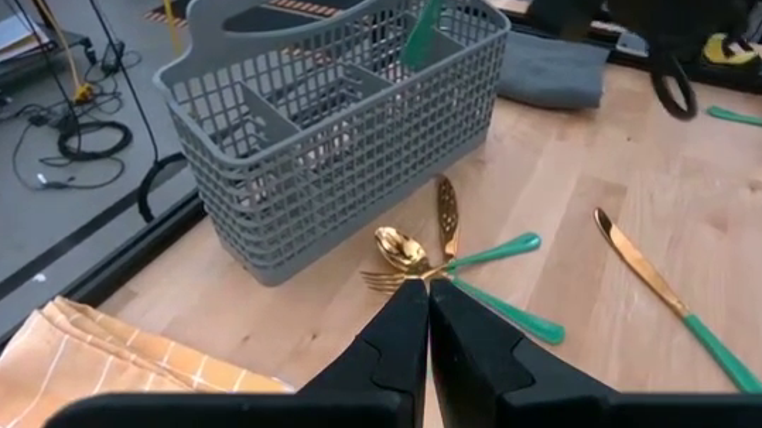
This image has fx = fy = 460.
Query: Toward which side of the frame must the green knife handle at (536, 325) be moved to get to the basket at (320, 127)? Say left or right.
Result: Left
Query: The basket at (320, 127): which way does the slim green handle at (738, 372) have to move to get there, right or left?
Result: Left
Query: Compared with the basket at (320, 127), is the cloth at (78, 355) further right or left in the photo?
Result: Left
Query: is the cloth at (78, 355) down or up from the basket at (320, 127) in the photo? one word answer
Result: Down
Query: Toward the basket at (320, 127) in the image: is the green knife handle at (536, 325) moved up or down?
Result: Up
